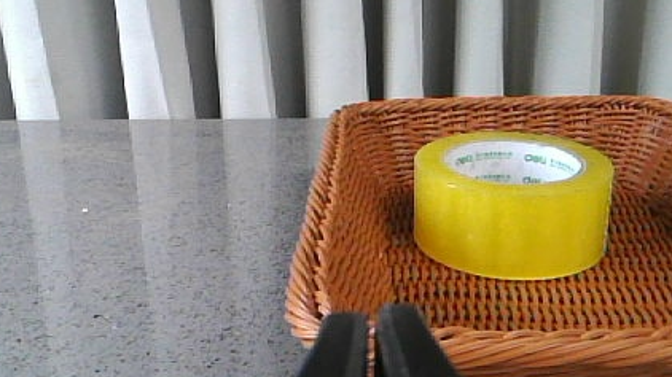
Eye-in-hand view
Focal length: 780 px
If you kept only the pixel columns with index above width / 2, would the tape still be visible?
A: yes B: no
A
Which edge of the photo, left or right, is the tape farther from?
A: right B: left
B
